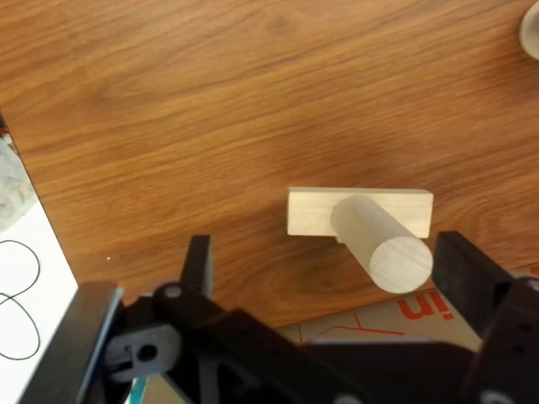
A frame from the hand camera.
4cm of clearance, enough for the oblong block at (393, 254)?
Yes
